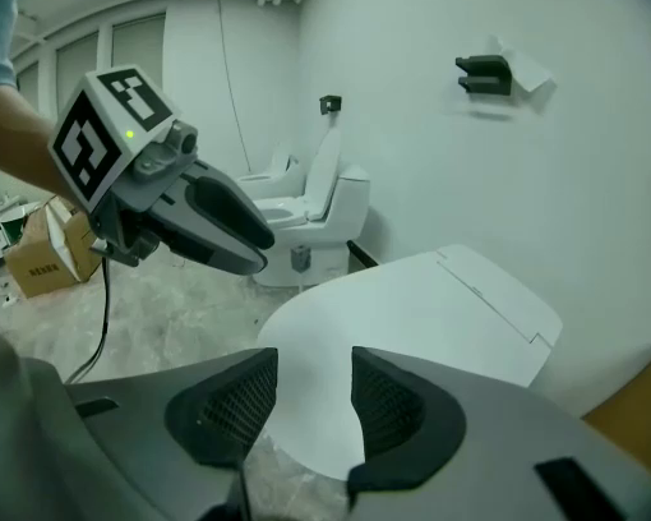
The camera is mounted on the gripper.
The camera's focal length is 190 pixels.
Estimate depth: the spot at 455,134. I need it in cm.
56.8
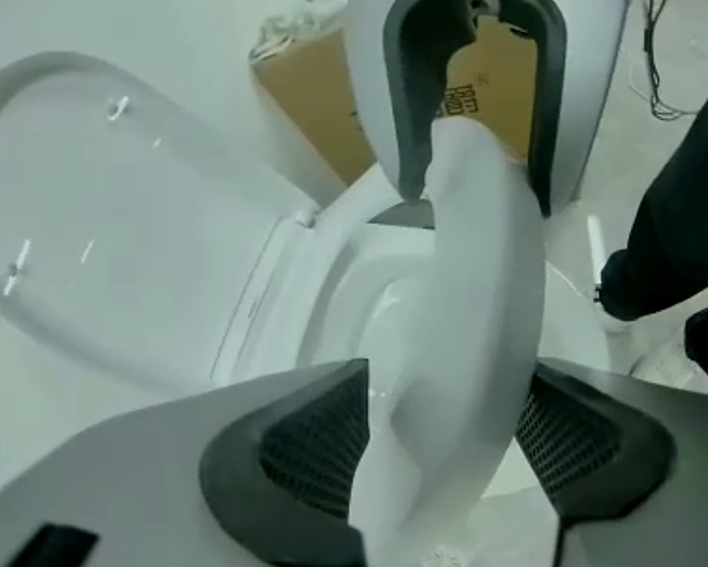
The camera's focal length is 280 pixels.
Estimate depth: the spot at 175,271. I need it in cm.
43.1
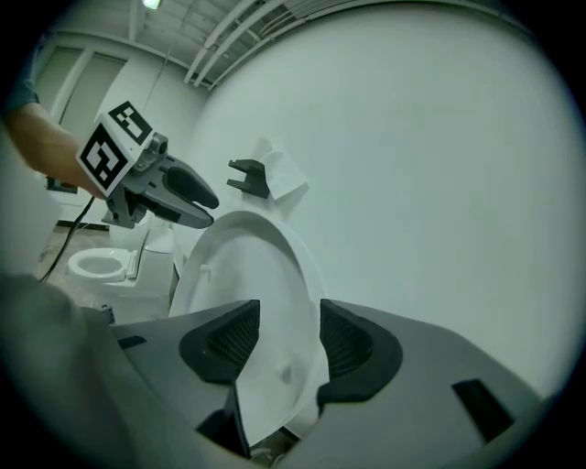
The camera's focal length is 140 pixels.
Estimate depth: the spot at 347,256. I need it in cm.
28.6
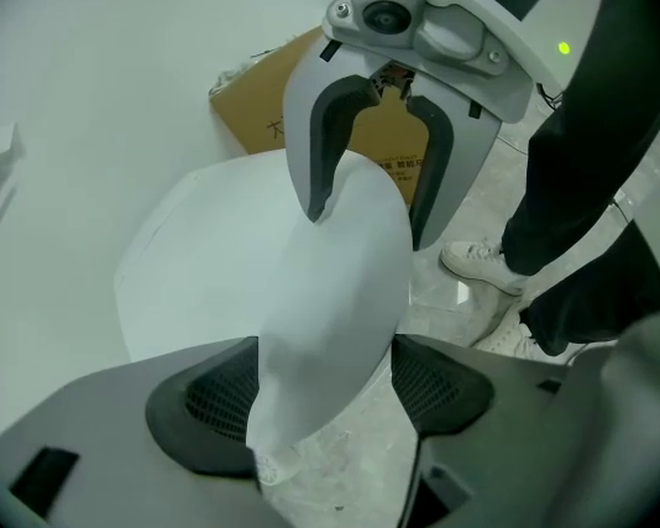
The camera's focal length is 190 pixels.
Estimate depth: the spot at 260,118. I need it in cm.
56.0
